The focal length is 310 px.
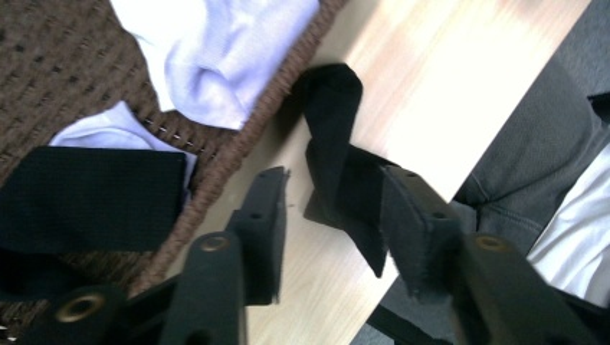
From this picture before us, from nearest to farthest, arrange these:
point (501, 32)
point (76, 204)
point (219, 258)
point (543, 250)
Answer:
point (219, 258) → point (76, 204) → point (501, 32) → point (543, 250)

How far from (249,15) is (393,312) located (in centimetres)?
43.6

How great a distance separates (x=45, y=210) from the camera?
0.201 meters

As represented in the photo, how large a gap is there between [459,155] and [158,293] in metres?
0.289

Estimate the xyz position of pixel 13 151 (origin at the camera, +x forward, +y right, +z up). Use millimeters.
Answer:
(223, -210, 15)

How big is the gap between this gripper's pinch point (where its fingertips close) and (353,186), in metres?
0.139

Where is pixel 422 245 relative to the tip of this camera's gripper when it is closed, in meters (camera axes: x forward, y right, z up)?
(-0.040, 0.018, -0.010)

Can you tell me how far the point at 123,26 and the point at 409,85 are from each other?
229 mm

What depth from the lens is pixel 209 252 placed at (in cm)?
6.6

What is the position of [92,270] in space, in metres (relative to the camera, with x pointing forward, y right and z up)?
(0.241, -0.166, -0.077)

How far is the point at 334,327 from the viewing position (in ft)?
0.976

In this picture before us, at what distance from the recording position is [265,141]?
0.259m

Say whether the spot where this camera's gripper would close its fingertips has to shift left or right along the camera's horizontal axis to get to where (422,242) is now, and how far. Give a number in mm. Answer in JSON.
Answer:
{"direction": "right", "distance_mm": 18}

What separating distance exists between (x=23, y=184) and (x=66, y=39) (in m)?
0.105

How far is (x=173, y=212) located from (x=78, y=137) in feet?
0.284

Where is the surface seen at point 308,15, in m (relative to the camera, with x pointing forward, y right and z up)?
(0.205, 0.002, 0.104)

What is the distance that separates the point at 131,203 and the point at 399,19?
255mm

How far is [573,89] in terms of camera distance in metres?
0.389

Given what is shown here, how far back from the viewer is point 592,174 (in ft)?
1.291

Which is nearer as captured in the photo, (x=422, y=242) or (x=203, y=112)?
(x=422, y=242)

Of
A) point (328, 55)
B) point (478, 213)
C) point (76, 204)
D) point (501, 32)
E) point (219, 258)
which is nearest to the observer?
point (219, 258)

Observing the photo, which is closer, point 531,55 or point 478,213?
point 531,55

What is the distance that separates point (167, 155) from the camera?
0.219m

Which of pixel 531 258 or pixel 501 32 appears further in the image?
pixel 531 258

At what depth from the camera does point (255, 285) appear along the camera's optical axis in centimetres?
7.7

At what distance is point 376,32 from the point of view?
10.27 inches

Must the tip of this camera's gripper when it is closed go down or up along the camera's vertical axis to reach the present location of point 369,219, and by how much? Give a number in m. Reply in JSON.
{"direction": "down", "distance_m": 0.028}
